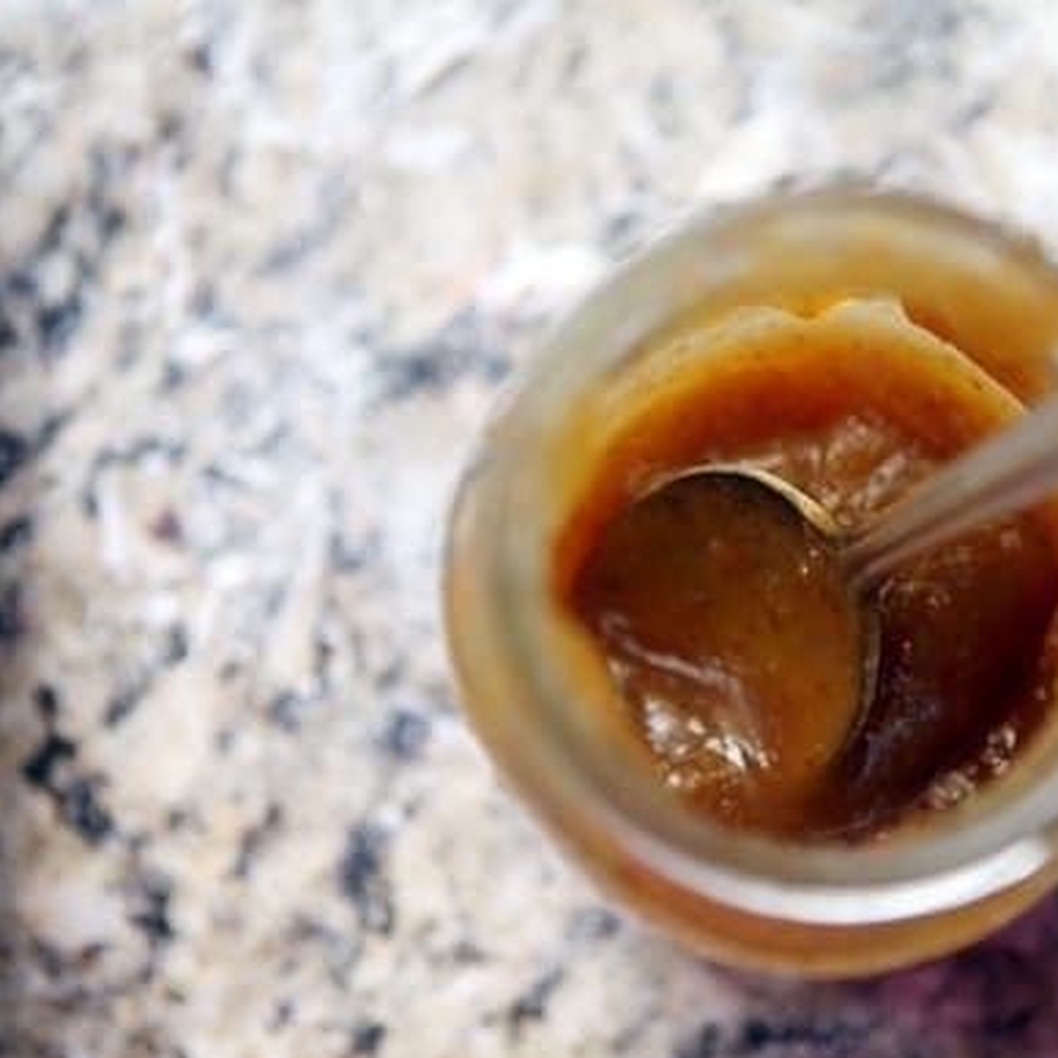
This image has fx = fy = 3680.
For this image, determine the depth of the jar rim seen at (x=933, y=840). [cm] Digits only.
34.5
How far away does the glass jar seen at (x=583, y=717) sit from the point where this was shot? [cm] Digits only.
34.5
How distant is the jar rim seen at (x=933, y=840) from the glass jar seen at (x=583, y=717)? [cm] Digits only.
3.5
